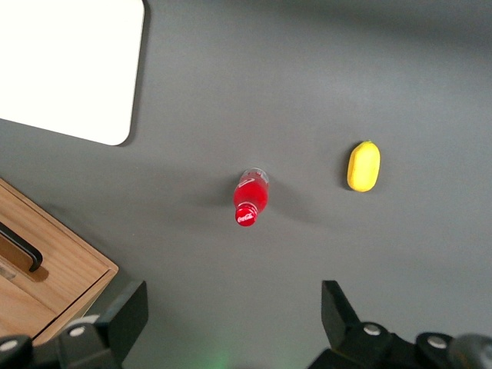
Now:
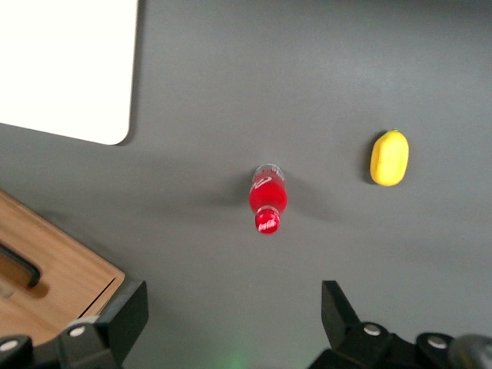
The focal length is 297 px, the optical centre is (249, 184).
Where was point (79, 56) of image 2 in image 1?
[88, 65]
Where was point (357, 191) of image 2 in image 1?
[335, 196]
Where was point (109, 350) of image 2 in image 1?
on the gripper
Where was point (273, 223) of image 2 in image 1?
[250, 216]
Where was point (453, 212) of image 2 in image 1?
[423, 219]
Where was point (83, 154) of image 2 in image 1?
[86, 153]
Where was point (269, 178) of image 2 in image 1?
[252, 179]
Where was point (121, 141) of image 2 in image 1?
[121, 142]
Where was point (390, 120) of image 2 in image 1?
[366, 132]
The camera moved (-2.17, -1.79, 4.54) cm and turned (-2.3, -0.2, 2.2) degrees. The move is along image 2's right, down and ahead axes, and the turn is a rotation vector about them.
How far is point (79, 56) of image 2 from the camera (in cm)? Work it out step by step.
In image 1: (88, 65)
Lens distortion: small
Corrected for the turn = (88, 65) rotated by (2.3, 0.2, -2.2) degrees = (82, 58)
Disparity in x = 82 − 79 = 3 px, too small to triangulate
Estimated depth ≈ 45.9 cm
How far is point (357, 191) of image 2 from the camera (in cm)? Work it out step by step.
In image 1: (335, 196)
Lens distortion: small
Corrected for the turn = (335, 196) rotated by (2.3, 0.2, -2.2) degrees = (336, 181)
Disparity in x = 336 − 357 = -21 px
Pixels from centre = 336 − 249 = 87 px
Depth = (focal length × move right − pixels from centre × move ahead) / disparity = (297 × (-2.17) − 87 × 4.54) / (-21) = (-644.49 − 394.98) / (-21) = -1039.47 / (-21) = 49.5 cm
